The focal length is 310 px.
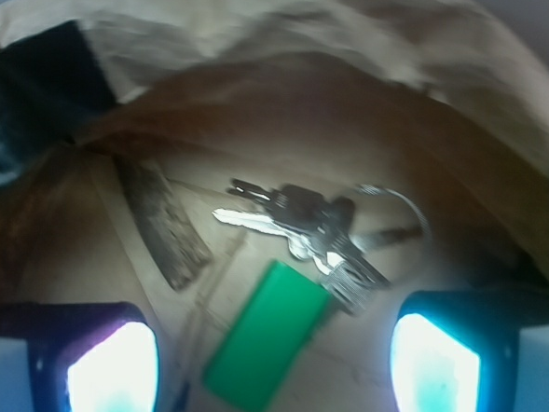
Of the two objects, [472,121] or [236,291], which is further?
[236,291]

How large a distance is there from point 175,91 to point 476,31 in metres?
0.111

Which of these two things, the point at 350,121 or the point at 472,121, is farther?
the point at 350,121

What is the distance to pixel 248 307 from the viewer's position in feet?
0.451

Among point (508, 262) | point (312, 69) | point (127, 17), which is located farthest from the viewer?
point (508, 262)

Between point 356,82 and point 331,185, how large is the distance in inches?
2.25

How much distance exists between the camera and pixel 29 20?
0.198ft

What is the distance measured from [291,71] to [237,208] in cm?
7.0

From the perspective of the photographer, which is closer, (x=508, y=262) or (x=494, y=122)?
(x=494, y=122)

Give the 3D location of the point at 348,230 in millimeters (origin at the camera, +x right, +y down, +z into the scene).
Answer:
(38, 13, 159)

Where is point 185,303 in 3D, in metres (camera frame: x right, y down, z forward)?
(-0.043, 0.046, 0.143)

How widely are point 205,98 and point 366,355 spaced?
0.144m

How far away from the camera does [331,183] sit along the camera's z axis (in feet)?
0.532

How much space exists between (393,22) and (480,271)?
0.140 m

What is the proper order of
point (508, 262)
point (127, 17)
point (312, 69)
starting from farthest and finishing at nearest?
1. point (508, 262)
2. point (312, 69)
3. point (127, 17)

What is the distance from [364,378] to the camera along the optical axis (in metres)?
0.145

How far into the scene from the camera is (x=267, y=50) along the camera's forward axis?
83mm

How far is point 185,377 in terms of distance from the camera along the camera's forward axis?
13.5 cm

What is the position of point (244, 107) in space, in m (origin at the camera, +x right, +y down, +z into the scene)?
(-0.014, -0.046, 0.143)

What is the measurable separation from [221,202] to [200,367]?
7.9 cm

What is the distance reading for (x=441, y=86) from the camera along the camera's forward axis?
0.090 m

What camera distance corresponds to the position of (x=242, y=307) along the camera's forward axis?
14.3 cm

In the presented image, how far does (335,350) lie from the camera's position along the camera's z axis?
0.147 metres
